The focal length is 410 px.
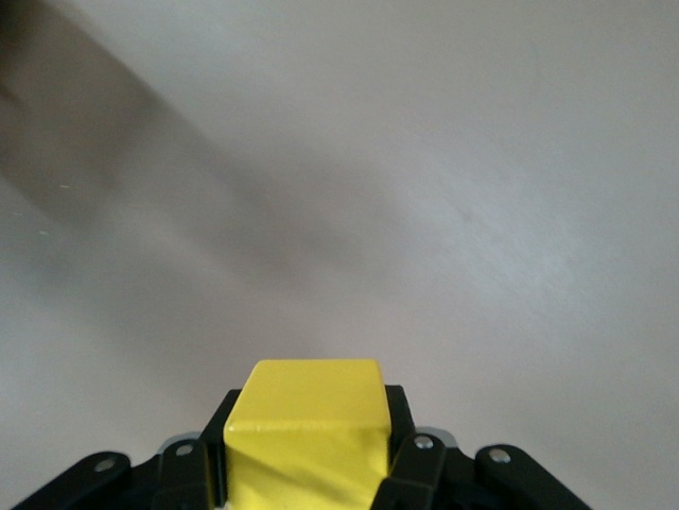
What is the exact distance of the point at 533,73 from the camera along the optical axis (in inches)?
13.65

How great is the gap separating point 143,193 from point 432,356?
1.063 ft

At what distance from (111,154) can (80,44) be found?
10.4 centimetres

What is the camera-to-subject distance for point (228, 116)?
1.246 ft

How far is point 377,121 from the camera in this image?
367mm

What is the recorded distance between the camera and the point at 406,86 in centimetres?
35.9

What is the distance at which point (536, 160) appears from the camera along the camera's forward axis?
358mm

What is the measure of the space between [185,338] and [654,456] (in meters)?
0.476

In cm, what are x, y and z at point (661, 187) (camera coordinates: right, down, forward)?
(27.6, -6.0, 35.1)

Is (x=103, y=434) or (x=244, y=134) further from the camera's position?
(x=103, y=434)

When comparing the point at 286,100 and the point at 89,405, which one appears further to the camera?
the point at 89,405

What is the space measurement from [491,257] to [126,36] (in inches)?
15.53

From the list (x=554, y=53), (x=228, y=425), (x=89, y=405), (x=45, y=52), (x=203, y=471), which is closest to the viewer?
(x=203, y=471)

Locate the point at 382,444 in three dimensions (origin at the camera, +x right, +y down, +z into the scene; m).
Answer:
(0.012, 0.056, 0.122)

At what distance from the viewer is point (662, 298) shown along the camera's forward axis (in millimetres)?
366

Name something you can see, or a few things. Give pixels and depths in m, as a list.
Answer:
- yellow block [307, 430]: 0.121 m

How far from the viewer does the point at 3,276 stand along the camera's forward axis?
43.3cm

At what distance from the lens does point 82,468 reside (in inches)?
4.10
